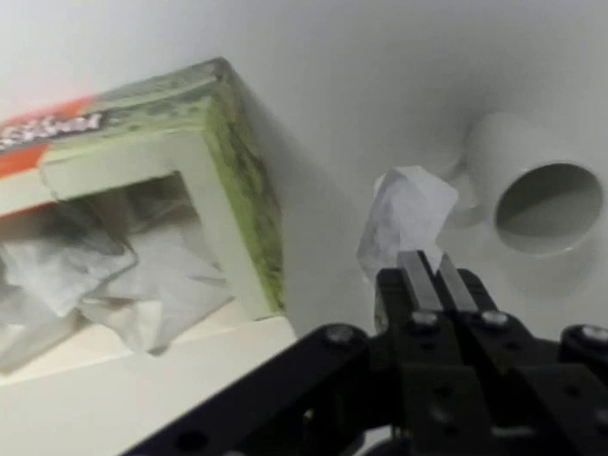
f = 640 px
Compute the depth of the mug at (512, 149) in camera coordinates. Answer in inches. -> 14.6 in
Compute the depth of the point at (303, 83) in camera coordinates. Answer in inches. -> 16.7 in
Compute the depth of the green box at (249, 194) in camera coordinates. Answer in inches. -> 14.0 in
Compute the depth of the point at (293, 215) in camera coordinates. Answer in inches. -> 18.9 in
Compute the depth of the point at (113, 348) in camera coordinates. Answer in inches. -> 15.6 in
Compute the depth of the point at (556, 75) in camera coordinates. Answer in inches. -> 16.7 in
